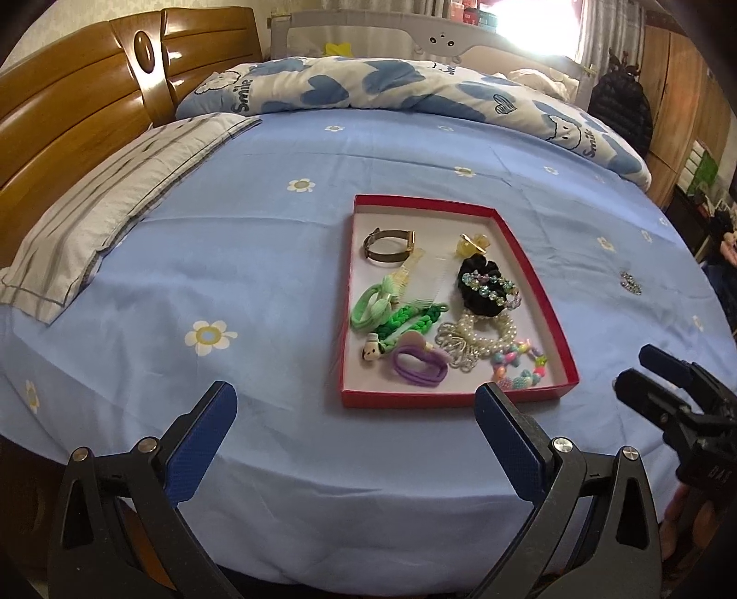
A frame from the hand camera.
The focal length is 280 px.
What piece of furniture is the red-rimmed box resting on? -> A bed
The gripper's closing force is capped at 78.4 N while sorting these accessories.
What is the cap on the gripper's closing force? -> 78.4 N
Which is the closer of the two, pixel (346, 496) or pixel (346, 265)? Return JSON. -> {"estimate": "pixel (346, 496)"}
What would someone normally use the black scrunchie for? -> Tying up hair
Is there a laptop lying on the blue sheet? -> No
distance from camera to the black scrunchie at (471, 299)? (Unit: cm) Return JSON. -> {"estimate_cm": 25.3}
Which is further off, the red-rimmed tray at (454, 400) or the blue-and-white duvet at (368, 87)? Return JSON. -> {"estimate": "blue-and-white duvet"}
